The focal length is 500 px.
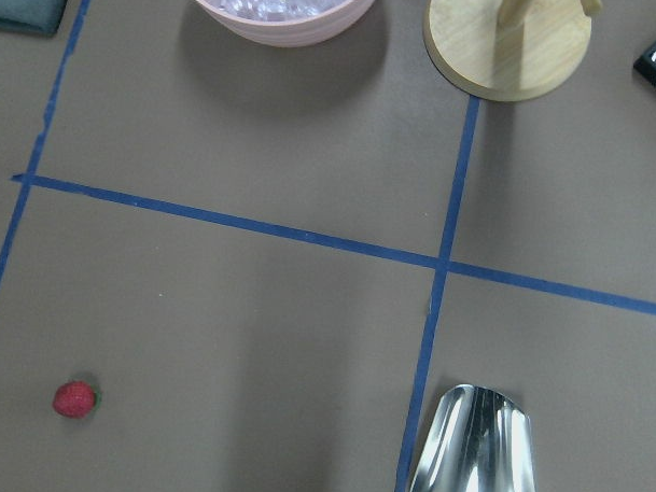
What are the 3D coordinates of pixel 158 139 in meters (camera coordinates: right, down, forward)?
(-0.162, -0.102, 0.478)

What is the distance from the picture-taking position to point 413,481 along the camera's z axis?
1.278 feet

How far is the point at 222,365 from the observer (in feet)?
1.44

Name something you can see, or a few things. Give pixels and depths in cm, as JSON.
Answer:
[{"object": "metal scoop", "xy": [472, 446], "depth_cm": 39.2}, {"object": "strawberry", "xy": [74, 398], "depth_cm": 42.2}]

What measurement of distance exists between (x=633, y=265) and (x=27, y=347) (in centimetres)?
54.2

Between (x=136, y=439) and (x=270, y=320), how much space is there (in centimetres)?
15.6

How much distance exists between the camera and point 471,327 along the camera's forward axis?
425mm

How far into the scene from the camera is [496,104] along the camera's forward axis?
0.45 metres

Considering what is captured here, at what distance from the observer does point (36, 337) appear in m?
0.46

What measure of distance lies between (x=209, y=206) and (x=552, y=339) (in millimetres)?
323

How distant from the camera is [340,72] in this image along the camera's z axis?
1.549 feet

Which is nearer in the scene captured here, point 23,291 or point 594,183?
point 594,183

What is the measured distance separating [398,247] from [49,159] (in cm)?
34.6

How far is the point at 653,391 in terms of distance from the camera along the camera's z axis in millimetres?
404

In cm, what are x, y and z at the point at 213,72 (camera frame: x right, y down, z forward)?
(-11.1, -16.8, 48.4)

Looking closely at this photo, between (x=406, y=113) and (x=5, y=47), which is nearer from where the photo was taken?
(x=406, y=113)

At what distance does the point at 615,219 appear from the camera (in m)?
0.43

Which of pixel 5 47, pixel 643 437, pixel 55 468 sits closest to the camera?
pixel 643 437
